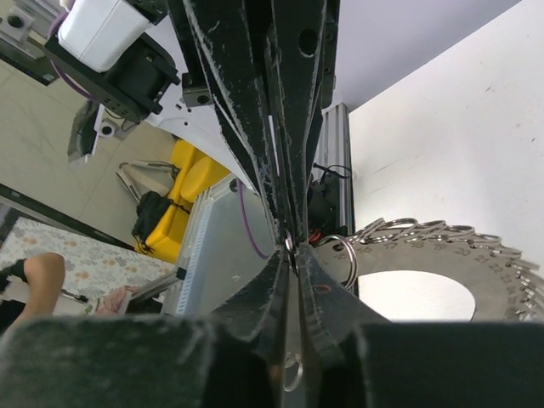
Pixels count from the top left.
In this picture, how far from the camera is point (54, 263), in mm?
~1092 mm
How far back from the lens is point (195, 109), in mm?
~508 mm
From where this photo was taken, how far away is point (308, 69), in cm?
~13.6 cm
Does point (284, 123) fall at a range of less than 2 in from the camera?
no
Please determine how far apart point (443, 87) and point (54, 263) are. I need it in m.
~1.101 m
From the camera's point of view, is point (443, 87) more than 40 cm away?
yes
